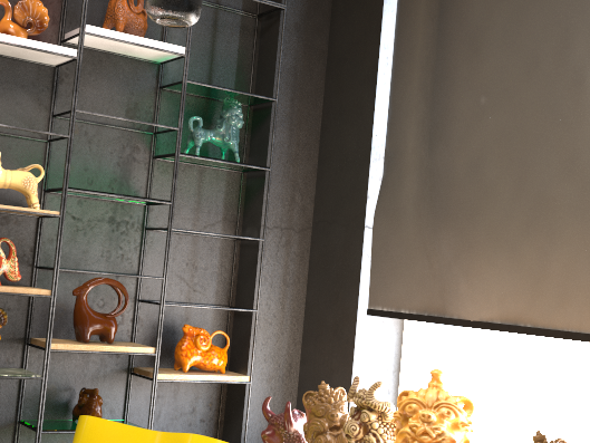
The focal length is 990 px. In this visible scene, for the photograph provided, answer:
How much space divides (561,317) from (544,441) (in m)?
0.88

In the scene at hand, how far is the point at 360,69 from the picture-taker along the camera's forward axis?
4.73 m

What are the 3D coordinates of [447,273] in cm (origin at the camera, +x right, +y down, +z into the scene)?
(63, 22, 406)

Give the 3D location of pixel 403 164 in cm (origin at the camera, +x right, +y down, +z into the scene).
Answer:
(48, -25, 438)

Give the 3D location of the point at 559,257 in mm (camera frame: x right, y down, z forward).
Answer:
(960, 129, 3564)

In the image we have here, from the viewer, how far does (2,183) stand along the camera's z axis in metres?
4.08

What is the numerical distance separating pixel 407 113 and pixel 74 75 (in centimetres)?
151

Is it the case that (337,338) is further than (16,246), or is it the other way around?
(337,338)

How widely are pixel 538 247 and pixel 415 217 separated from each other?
734mm

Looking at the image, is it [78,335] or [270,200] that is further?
[270,200]

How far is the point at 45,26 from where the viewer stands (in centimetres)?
423

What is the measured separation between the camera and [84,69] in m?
4.48

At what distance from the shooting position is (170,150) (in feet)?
15.5

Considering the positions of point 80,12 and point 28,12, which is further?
point 80,12

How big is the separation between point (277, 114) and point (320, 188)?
1.40 ft

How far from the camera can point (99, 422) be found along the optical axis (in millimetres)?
3430

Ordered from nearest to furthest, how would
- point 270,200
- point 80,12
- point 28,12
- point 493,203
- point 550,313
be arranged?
point 550,313 < point 493,203 < point 28,12 < point 80,12 < point 270,200

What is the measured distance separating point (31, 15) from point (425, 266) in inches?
78.0

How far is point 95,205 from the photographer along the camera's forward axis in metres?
4.51

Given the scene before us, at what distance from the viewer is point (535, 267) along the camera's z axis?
3.65 m

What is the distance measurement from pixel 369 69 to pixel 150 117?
3.49 feet

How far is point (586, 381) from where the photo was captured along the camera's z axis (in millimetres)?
3757

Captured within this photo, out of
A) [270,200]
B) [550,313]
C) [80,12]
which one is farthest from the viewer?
[270,200]
